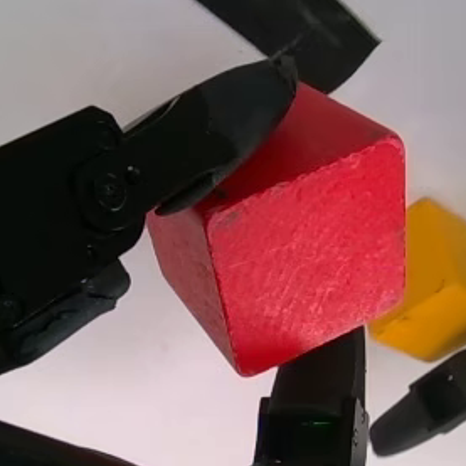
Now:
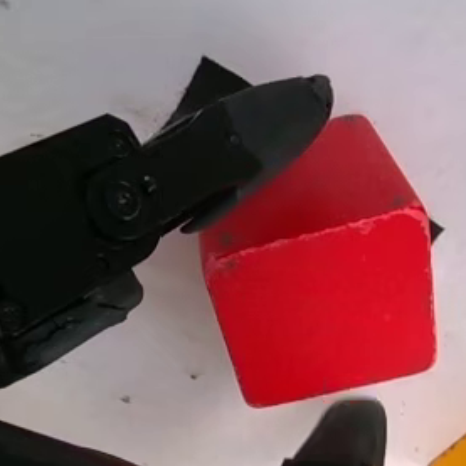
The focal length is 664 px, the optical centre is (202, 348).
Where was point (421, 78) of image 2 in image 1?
out of view
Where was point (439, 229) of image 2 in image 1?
[377, 43]
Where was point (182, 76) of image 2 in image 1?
out of view
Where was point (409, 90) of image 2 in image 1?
out of view
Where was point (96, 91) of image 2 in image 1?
out of view
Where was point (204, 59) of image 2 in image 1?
out of view
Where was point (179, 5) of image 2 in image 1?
out of view
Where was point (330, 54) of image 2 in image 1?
out of view
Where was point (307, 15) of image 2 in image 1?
out of view
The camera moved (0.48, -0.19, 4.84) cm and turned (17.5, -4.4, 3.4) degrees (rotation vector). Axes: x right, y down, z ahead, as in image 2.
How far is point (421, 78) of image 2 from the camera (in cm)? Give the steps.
Same point in image 1: out of view, so can't triangulate
Estimated depth ~ 15.9 cm
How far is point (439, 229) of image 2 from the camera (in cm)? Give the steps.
Same point in image 1: (377, 43)
Lens distortion: small
Without the rotation = (377, 43) rotated by (-17.5, 4.4, -3.4) degrees = (403, 250)
Shift in x = 403 - 439 = -36 px
Pixels from centre = 403 - 202 = 201 px
Depth = (focal length * move right - pixels from centre * move ahead) / shift = (664 * 0.48 - 201 * 4.84) / (-36) = (318.72 - 972.84) / (-36) = -654.12 / (-36) = 18.2 cm
